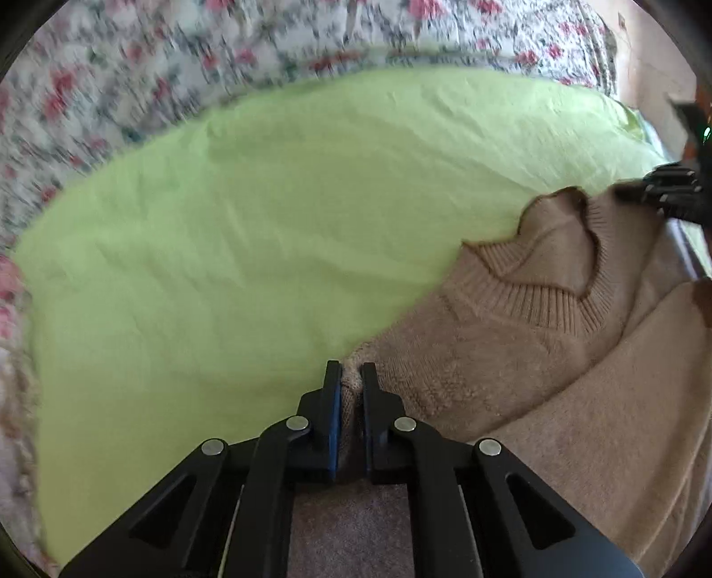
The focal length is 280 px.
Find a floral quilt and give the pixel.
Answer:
[155,65]

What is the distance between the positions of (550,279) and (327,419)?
0.134 m

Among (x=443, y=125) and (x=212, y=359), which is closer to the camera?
(x=212, y=359)

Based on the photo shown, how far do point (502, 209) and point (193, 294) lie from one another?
23.1 centimetres

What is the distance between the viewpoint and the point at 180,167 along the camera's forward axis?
17.2cm

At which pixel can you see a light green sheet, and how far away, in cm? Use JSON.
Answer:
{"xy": [249, 231], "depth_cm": 17.6}

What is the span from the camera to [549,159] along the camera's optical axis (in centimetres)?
21.8

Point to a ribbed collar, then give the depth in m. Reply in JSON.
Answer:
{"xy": [553, 307], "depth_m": 0.118}

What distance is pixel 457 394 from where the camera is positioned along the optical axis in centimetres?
10.5

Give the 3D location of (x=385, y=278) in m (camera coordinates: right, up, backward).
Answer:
(0.017, 0.007, -0.164)

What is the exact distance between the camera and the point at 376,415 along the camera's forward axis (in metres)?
0.080

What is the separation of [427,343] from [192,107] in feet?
0.807

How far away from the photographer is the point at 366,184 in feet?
0.617

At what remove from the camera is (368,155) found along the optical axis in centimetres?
19.3

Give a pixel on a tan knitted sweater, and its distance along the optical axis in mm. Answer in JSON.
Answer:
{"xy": [512, 356], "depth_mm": 112}

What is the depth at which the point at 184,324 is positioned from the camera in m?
0.152

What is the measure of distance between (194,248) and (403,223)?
0.475 feet

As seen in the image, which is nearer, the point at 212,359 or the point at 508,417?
the point at 508,417

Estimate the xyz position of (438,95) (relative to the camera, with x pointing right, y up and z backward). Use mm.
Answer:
(77, 181, -205)

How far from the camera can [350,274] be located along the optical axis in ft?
0.544

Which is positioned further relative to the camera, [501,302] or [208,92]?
[208,92]
